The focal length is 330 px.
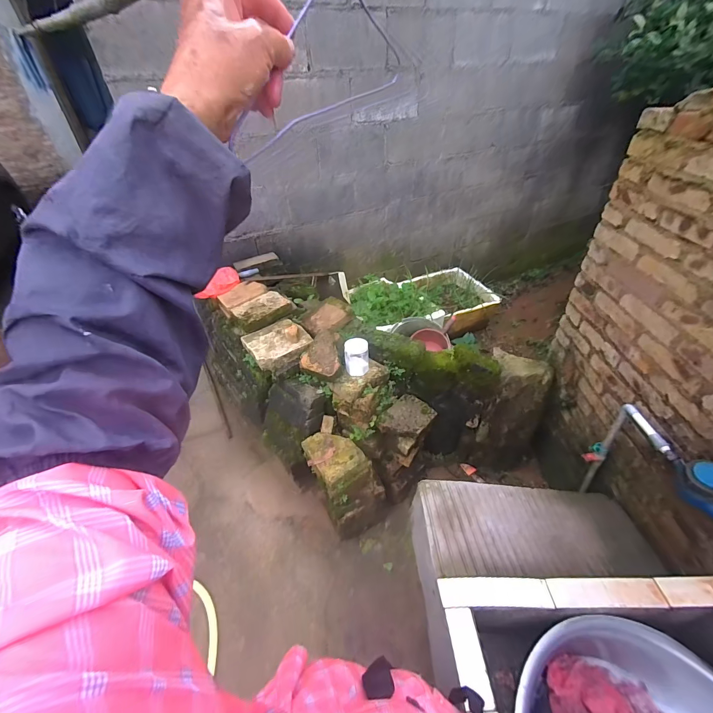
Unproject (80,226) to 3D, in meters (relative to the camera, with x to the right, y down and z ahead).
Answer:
(-0.155, -0.073, 0.186)

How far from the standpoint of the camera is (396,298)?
1.949 metres

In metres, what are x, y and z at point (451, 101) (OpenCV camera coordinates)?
(0.524, -1.411, 1.826)

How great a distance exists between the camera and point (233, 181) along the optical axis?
0.217m

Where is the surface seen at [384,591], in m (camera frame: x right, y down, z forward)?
(0.103, 0.874, 1.228)

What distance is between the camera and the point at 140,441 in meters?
0.206

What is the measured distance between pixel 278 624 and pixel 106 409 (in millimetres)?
1376

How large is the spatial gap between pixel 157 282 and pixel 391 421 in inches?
44.59

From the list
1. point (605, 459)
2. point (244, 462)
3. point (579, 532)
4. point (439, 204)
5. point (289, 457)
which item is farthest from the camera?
point (439, 204)

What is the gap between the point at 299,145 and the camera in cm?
161.2

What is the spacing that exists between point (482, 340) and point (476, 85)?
59.89 inches

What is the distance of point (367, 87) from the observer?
163.6 cm

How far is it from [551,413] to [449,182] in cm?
153.9

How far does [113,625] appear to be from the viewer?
14.7 centimetres

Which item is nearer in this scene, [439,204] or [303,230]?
[303,230]

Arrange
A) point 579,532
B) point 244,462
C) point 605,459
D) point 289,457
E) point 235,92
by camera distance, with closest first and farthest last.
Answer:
point 235,92
point 579,532
point 605,459
point 289,457
point 244,462

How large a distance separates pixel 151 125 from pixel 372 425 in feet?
3.774

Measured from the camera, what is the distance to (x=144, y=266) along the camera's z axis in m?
0.205

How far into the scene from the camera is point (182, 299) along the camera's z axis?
23.3cm

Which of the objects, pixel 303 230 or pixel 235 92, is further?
pixel 303 230

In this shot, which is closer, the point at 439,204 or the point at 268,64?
the point at 268,64

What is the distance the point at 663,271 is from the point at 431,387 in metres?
0.781

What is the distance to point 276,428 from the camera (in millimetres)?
1371
